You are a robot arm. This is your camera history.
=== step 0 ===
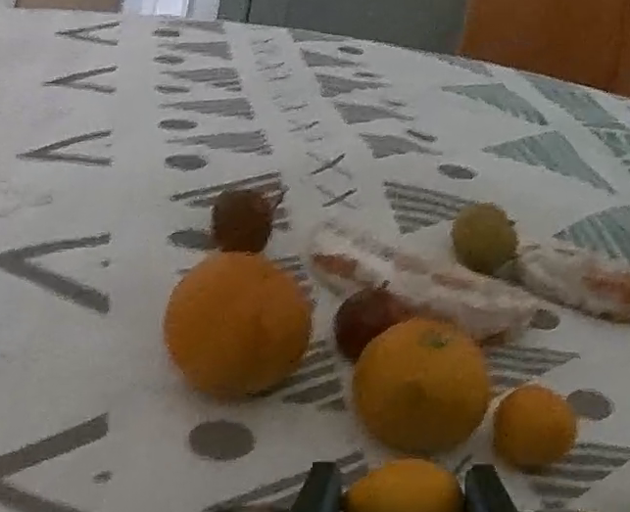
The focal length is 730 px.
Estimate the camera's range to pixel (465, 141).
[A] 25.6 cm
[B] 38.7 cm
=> B
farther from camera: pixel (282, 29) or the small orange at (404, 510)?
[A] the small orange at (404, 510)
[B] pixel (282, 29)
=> B
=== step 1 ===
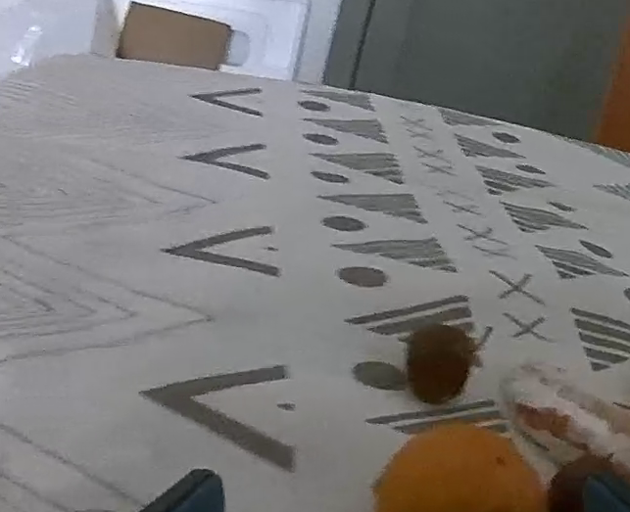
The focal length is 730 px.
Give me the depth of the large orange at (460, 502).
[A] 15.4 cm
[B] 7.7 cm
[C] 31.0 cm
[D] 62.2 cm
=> A
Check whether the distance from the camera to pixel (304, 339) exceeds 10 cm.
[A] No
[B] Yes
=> B
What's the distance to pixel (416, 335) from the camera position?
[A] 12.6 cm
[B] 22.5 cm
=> B
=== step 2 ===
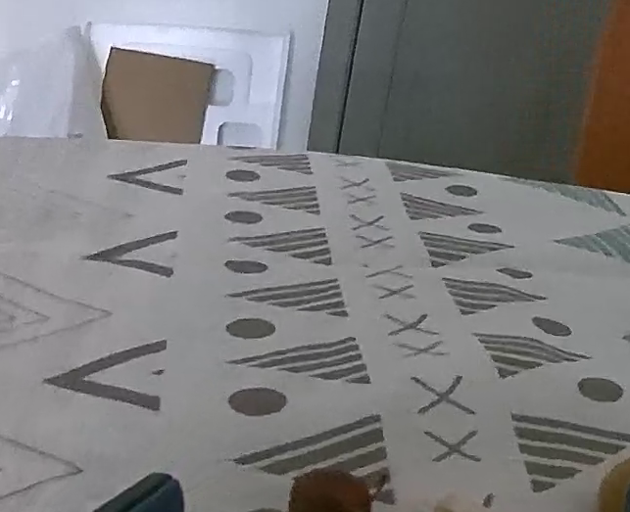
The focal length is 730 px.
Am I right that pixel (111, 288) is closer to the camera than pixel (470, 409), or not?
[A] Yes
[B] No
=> B
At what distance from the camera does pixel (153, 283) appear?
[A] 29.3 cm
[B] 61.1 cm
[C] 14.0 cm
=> A
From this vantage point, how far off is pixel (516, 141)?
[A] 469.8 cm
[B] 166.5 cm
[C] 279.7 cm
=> B
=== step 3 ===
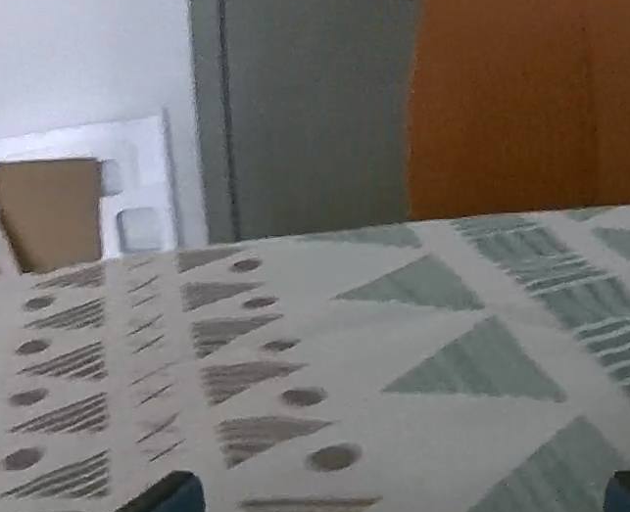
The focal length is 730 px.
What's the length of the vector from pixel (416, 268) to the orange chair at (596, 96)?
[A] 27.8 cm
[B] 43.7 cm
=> B
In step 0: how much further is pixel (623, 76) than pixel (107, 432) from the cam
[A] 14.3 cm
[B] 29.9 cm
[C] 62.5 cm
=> C
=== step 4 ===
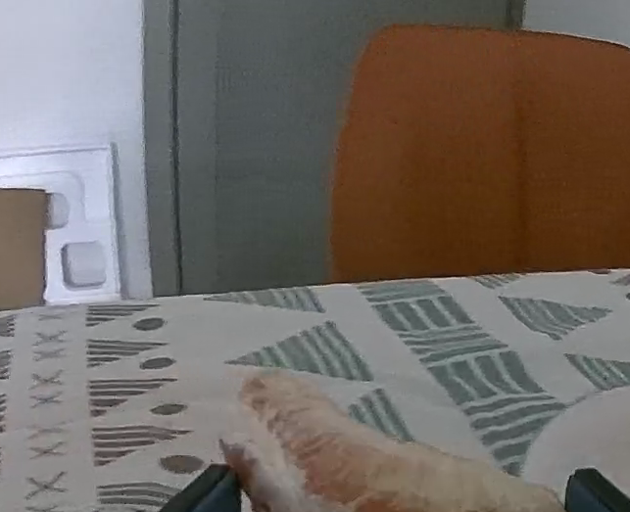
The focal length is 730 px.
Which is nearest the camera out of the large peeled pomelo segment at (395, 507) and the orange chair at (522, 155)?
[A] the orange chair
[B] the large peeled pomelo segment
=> B
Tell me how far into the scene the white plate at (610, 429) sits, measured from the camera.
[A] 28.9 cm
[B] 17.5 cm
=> A
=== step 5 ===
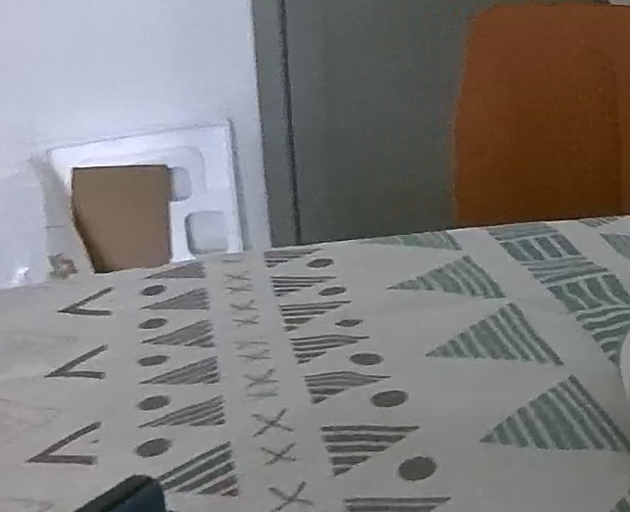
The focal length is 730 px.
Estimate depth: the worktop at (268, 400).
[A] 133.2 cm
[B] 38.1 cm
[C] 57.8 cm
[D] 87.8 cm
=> B
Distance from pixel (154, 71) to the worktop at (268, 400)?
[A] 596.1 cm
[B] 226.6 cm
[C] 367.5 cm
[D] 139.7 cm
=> D
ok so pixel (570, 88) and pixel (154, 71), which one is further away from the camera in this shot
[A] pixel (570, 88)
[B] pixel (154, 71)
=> B
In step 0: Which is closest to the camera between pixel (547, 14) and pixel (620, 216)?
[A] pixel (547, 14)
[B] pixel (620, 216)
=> B
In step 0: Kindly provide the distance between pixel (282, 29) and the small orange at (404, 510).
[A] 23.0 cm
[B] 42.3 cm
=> B
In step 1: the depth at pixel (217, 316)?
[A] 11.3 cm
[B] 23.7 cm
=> B
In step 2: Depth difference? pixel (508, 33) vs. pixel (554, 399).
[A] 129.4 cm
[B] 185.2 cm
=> A
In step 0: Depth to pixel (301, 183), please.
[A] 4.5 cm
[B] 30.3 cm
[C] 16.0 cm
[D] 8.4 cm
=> B
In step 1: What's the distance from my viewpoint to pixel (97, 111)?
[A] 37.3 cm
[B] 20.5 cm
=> A
